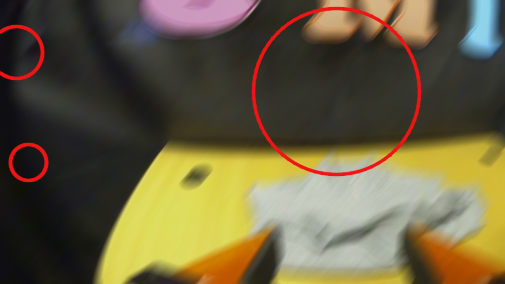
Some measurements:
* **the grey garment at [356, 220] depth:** 38 cm
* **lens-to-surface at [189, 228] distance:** 40 cm
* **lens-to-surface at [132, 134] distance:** 60 cm
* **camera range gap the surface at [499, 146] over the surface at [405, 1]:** 13 cm
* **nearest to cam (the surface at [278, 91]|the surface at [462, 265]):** The surface at [462, 265]
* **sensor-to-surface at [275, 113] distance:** 56 cm
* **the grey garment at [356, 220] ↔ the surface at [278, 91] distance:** 34 cm
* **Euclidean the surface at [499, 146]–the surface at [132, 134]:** 111 cm
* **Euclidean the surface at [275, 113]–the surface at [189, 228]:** 33 cm
